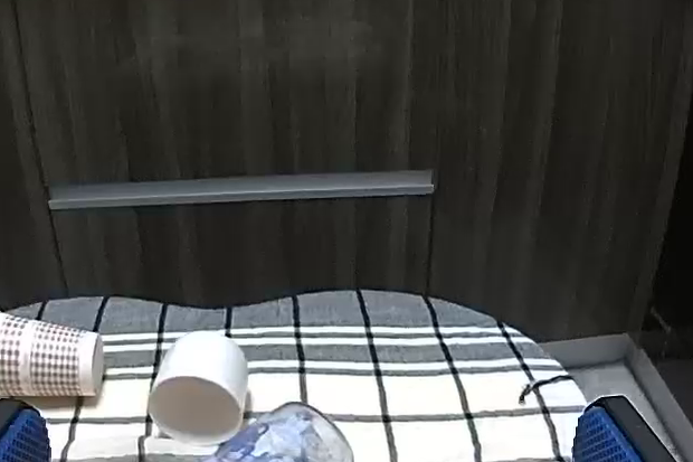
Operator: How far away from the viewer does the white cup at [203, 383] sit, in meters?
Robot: 0.455 meters
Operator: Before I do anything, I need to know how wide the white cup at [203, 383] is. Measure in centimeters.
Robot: 6.4 centimeters
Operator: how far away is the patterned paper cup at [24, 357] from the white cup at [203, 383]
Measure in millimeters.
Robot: 153 millimeters
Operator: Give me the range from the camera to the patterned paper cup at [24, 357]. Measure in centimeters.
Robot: 49.2 centimeters
